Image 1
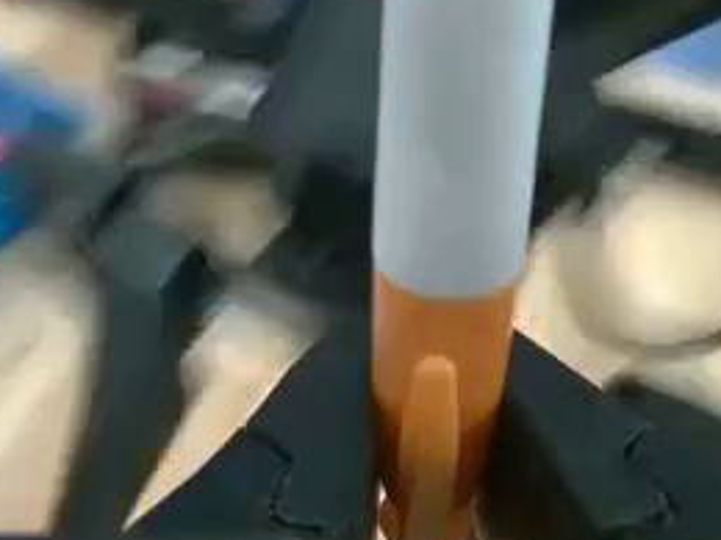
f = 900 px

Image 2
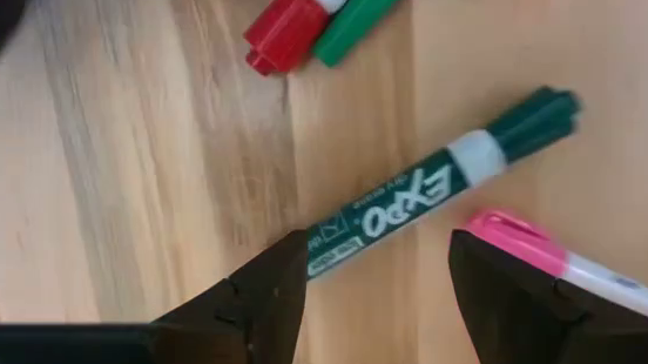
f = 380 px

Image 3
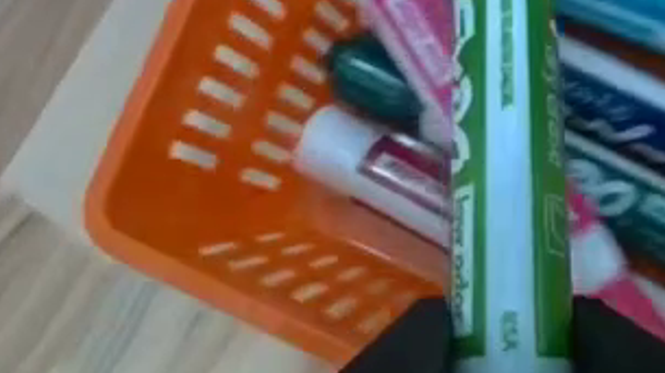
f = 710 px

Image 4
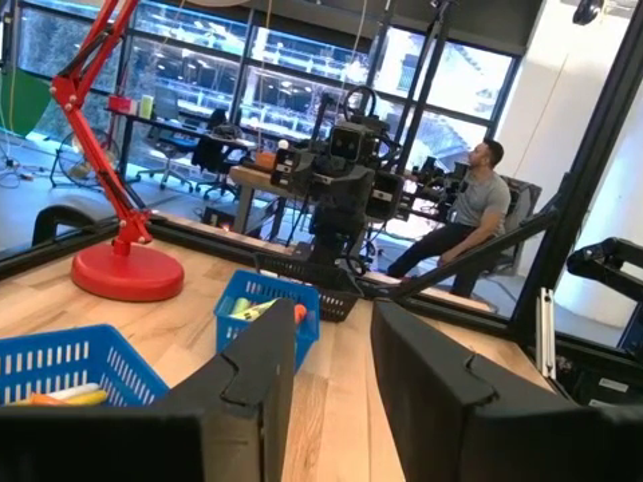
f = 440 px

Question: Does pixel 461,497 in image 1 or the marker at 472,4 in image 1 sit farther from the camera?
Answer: Pixel 461,497 in image 1.

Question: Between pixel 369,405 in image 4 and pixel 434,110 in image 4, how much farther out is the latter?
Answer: 349.3 cm.

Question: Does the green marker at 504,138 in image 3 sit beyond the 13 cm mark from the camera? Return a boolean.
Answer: False

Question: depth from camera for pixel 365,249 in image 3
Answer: 17.2 cm.

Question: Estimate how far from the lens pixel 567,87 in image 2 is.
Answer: 12.3 cm.

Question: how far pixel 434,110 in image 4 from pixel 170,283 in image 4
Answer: 380.0 cm.

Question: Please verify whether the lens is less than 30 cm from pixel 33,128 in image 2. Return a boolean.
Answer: True

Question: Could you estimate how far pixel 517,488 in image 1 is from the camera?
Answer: 8.0 cm.

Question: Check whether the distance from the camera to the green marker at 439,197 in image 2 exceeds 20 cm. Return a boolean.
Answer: False

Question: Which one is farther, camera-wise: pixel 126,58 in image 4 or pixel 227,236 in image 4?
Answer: Pixel 126,58 in image 4.

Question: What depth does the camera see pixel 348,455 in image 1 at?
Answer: 7.1 cm.

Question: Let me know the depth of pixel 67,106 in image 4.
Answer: 57.6 cm.

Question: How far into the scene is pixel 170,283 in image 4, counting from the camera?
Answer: 56.5 cm.

